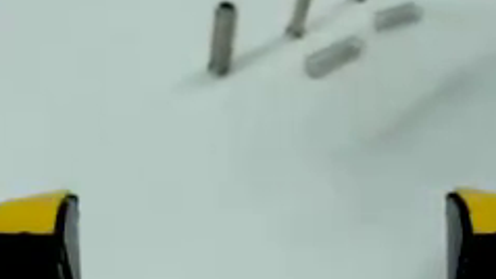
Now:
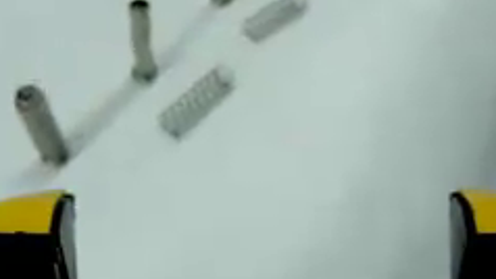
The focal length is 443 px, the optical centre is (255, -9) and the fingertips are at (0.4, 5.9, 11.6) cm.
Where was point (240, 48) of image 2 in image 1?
[369, 31]
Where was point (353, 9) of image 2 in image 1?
[458, 27]
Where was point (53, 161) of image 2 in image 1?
[215, 71]
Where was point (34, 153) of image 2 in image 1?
[204, 60]
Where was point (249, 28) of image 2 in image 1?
[377, 19]
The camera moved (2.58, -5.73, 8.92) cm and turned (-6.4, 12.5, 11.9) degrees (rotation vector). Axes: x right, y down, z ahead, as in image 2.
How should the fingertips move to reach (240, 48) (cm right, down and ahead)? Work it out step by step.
In image 1: (369, 31)
Lens distortion: small
Corrected for the turn = (369, 31) rotated by (6.4, -12.5, -11.9) degrees = (271, -33)
Parallax in y = -33 - 48 = -81 px
Pixels from centre = -33 - (-9) = -24 px
Depth = (focal length · move down - pixels from centre · move ahead) / parallax = (443 · (-5.73) - (-24) · 8.92) / (-81) = (-2538.39 - (-214.08)) / (-81) = -2324.31 / (-81) = 28.7 cm
Right of the camera = (x - centre x) · depth / focal length = (240 - 255) · 28.7 / 443 = -1.0 cm
Down from the camera = (y - centre y) · depth / focal length = (48 - (-9)) · 28.7 / 443 = 3.7 cm
Offset = (right, down, depth) - fingertips = (-1.0, 3.7, 28.7) - (0.4, 5.9, 11.6) = (-1.4, -2.2, 17.1) cm
Between the fingers? no
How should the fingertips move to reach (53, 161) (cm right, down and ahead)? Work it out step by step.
In image 1: (215, 71)
Lens distortion: too large to triangulate
Depth ≈ 20.6 cm
Right of the camera ≈ -10.8 cm
Down from the camera ≈ 9.1 cm
Offset = (right, down, depth) - fingertips = (-10.8, 9.1, 20.6) - (0.4, 5.9, 11.6) = (-11.2, 3.2, 9.0) cm
Between the fingers? no
